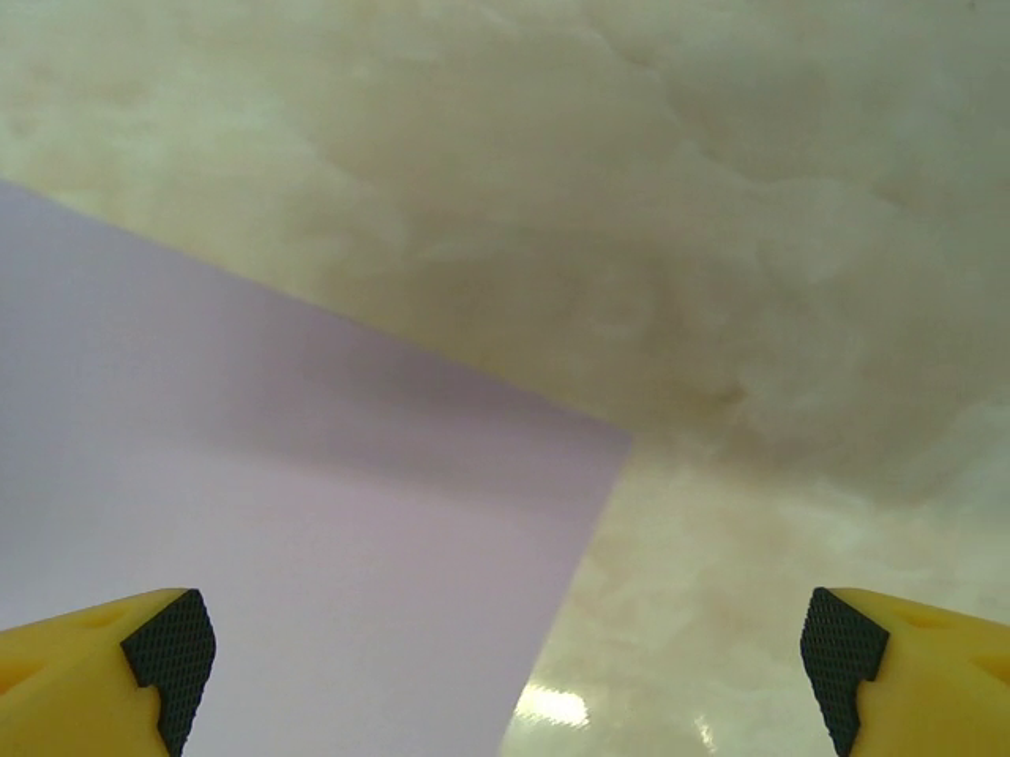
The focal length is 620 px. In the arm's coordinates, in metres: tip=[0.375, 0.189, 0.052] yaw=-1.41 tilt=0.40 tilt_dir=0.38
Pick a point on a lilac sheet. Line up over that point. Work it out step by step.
Lilac sheet: pixel (376, 511)
Spot straight below the gripper: (524, 536)
Error right in the image ≈ -0.033 m
Error up in the image ≈ 0.005 m
Image right, in the arm's axes = (cos(yaw), sin(yaw)) = (cos(-1.41), sin(-1.41)) = (0.160, -0.987)
Image up, in the arm's axes = (-sin(yaw), cos(yaw)) = (0.987, 0.160)
Move = error right * image right + error up * image up = -0.033 * (0.160, -0.987) + 0.005 * (0.987, 0.160) = (0.000, 0.033) m
Goal = tip + move = (0.375, 0.189) + (0.000, 0.033) = (0.375, 0.222) m
Distance to move = sqrt(0.000^2 + 0.033^2) = 0.033 m
Lined up before moving (within 0.02 m)? 0.033 >= 0.02, so no
